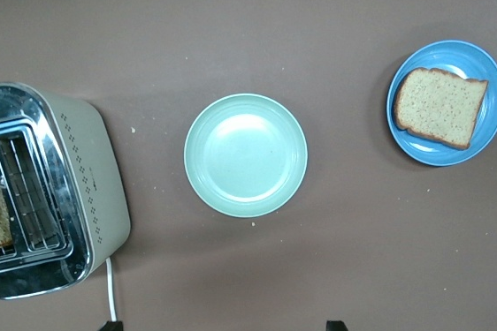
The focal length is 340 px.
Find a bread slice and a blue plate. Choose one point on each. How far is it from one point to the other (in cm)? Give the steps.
Bread slice: pixel (438, 102), depth ≈ 55.3 cm
Blue plate: pixel (460, 57), depth ≈ 55.7 cm
Offset in the image plane ≈ 8.5 cm
Depth offset = 55.7 − 55.3 = 0.4 cm
Distance = √(offset in the image plane² + depth offset²) = √(8.5² + 0.4²) = 8.5 cm
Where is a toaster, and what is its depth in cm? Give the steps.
Location: (43, 142)
Edges: (45, 92), (45, 292)
Size in the image = 292 − 92 = 200 px
Real size ≈ 24.0 cm
Distance = focal length × real size ÷ size in the image = 340 × 24.0 ÷ 200 = 40.8 cm
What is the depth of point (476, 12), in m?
0.56
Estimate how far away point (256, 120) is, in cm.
56.1
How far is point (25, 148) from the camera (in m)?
0.41
